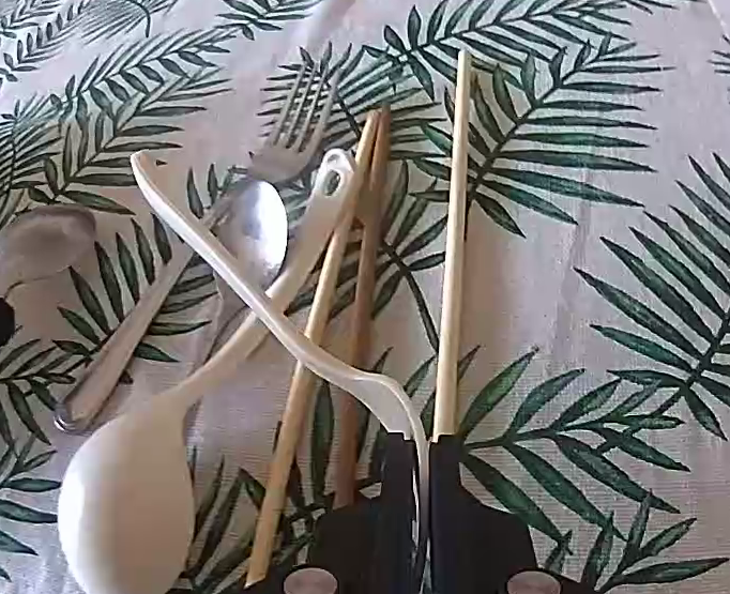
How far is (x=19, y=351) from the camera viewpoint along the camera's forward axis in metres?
0.247

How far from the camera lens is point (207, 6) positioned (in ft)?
1.245

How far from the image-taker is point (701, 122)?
0.229m

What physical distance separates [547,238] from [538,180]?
0.090 feet

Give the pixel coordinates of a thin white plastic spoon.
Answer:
(252,289)

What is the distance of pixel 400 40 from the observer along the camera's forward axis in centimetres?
30.3

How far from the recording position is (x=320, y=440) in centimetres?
19.3

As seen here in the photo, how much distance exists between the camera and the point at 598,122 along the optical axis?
241mm

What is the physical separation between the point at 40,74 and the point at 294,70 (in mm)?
212

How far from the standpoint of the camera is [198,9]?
380 millimetres

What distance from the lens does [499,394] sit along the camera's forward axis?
18.8 cm

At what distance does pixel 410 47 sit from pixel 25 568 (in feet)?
0.896

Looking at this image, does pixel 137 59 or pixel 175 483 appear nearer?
pixel 175 483

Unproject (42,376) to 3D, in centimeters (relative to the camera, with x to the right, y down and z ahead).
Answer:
(-12.7, 3.1, 23.6)

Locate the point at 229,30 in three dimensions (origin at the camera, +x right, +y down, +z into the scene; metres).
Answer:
(-0.079, -0.151, 0.350)

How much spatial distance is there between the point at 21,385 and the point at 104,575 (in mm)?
103

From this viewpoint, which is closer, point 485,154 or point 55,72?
point 485,154

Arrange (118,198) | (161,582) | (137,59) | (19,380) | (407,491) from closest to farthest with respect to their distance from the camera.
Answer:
1. (407,491)
2. (161,582)
3. (19,380)
4. (118,198)
5. (137,59)
